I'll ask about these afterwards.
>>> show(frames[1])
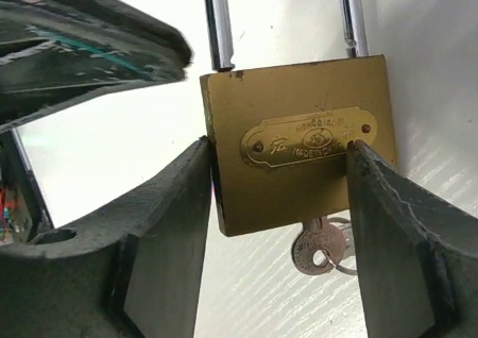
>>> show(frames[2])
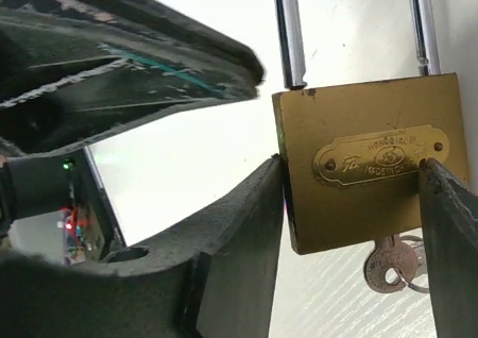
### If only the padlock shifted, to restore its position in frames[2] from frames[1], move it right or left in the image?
right

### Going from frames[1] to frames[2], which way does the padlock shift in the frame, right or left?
right

